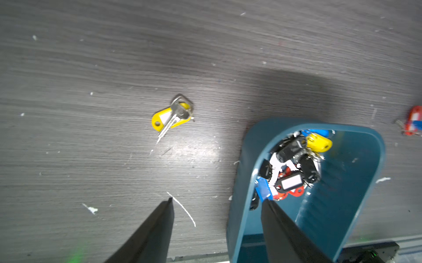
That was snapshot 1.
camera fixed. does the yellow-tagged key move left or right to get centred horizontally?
Left.
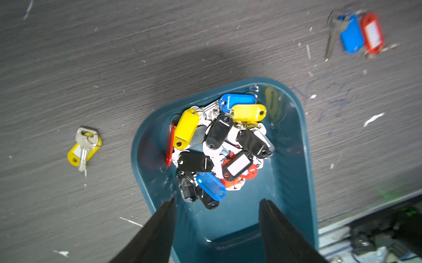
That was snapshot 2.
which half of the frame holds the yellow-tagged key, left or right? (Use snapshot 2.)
Left.
